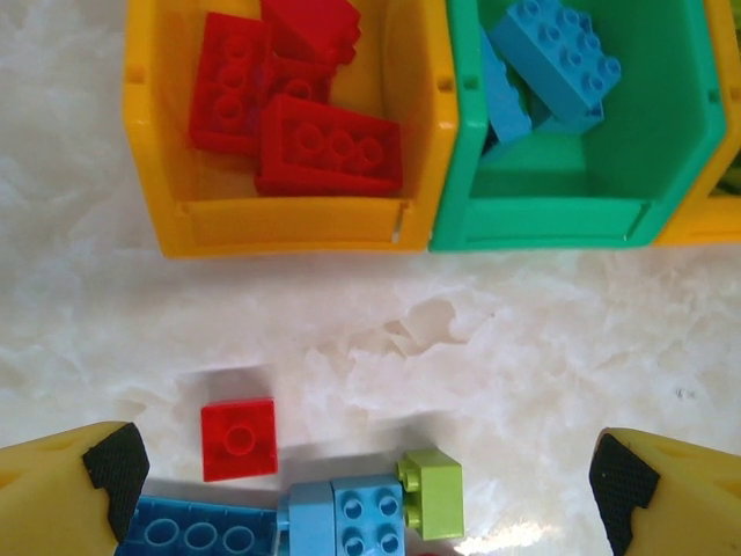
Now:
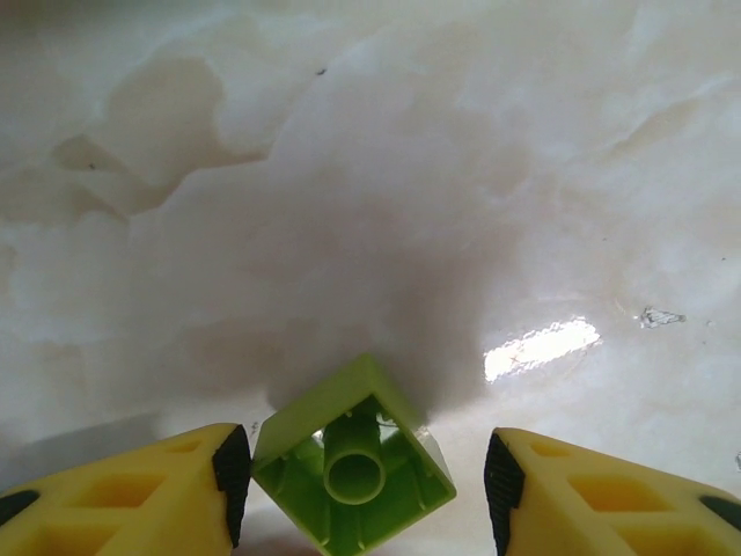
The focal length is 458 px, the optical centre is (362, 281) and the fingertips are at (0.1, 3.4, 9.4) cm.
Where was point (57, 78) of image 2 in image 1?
[394, 297]
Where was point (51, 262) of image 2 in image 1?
[368, 369]
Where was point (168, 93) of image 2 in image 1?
[434, 311]
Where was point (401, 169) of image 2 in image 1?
[516, 358]
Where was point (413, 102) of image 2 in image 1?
[524, 333]
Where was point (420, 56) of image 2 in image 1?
[529, 316]
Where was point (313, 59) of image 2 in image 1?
[489, 310]
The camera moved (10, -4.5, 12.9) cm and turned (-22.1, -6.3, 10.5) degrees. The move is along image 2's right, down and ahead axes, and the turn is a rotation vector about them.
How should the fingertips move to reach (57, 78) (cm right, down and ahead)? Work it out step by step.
In image 1: (394, 297)
Lens distortion: small
Without the rotation = (394, 297) rotated by (22.1, 6.3, -10.5) degrees = (435, 101)
Disparity in x = 435 - 57 = 378 px
Pixels from centre = 435 - 362 = 73 px
Depth = (focal length · move right - pixels from centre · move ahead) / disparity = (458 · 10 - 73 · 12.9) / 378 = (4580 - 941.7) / 378 = 3638.3 / 378 = 9.6 cm
Right of the camera ≈ -6.5 cm
Down from the camera ≈ -4.4 cm
Offset = (right, down, depth) - fingertips = (-6.5, -4.4, 9.6) - (0.1, 3.4, 9.4) = (-6.6, -7.8, 0.2) cm
Is that point where the fingertips would close? no
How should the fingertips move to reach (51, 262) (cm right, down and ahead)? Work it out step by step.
In image 1: (368, 369)
Lens distortion: small
Without the rotation = (368, 369) rotated by (22.1, 6.3, -10.5) degrees = (419, 184)
Disparity in x = 419 - 51 = 368 px
Pixels from centre = 419 - 362 = 57 px
Depth = (focal length · move right - pixels from centre · move ahead) / disparity = (458 · 10 - 57 · 12.9) / 368 = (4580 - 735.3) / 368 = 3844.7 / 368 = 10.4 cm
Right of the camera ≈ -7.2 cm
Down from the camera ≈ -0.5 cm
Offset = (right, down, depth) - fingertips = (-7.2, -0.5, 10.4) - (0.1, 3.4, 9.4) = (-7.3, -3.9, 1.0) cm
Is that point where the fingertips would close? no
